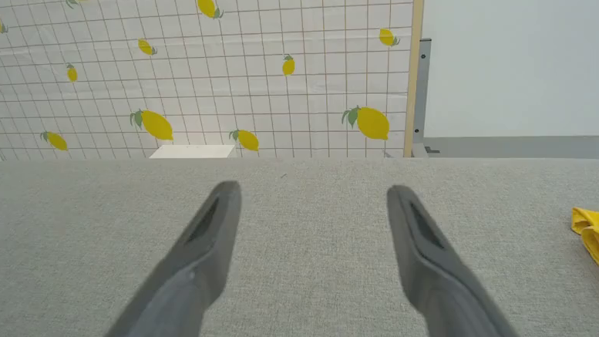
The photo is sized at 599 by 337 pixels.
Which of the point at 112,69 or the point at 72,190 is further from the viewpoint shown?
the point at 112,69

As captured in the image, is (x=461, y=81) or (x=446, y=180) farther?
(x=461, y=81)

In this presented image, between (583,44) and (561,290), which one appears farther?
(583,44)

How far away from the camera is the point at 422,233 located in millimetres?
91

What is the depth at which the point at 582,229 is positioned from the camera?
31.7 cm

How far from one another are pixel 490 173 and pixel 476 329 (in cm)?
40.1

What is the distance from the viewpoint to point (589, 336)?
0.233 metres

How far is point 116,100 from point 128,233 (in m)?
0.810

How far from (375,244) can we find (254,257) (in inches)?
4.03

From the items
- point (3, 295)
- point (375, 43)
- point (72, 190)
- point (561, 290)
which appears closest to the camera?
point (561, 290)

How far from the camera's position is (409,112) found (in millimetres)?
939

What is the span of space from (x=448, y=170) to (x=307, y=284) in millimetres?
235

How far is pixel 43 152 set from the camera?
46.21 inches

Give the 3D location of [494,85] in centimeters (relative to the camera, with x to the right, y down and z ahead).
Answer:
(54.8, -23.3, 105.3)

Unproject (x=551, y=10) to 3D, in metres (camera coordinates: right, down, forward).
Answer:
(0.642, -0.402, 0.940)

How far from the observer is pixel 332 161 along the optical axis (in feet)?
1.566

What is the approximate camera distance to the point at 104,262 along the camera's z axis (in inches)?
12.87

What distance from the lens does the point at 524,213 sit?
13.64 inches

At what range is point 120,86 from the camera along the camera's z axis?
102.6 cm

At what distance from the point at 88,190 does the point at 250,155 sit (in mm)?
627

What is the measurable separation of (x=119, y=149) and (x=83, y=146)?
0.116 metres

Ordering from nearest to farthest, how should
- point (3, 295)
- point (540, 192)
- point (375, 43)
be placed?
point (3, 295)
point (540, 192)
point (375, 43)

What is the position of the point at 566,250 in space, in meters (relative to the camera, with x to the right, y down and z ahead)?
(0.214, 0.066, 0.302)
